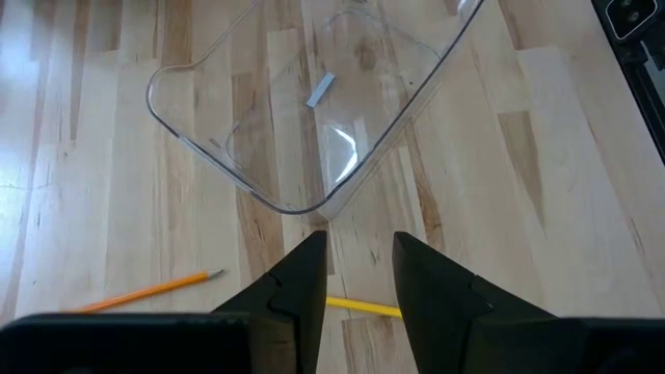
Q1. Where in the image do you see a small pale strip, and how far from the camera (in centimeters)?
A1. (319,88), 36.5cm

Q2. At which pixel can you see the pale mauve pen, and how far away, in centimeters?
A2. Pale mauve pen not found.

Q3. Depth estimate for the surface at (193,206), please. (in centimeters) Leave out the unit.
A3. 33.9

